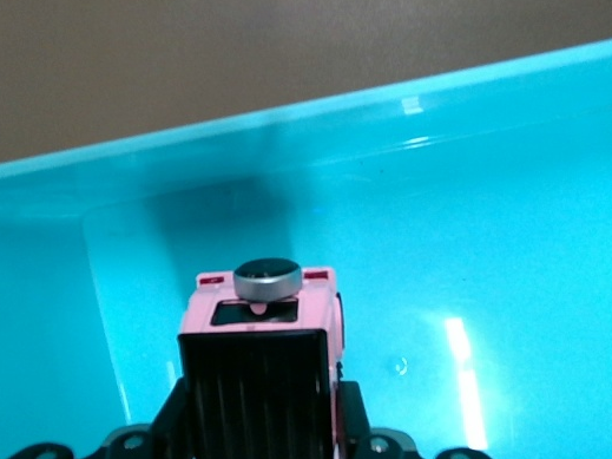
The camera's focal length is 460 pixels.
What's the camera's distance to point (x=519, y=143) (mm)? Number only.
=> 223
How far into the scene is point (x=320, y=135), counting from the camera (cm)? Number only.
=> 16.6
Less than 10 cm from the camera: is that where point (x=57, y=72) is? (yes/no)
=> no
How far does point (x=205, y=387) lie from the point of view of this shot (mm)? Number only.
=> 131
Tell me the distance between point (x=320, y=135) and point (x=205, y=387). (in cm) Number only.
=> 9.4
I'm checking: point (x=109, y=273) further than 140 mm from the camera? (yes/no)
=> yes
